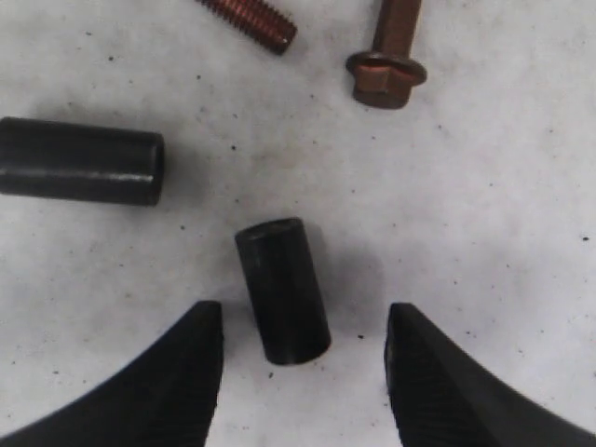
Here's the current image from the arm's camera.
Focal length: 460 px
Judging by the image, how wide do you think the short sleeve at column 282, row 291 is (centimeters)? 1.7
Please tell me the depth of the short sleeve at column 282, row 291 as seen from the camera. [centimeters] 11.2
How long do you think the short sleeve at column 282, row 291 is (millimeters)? 36
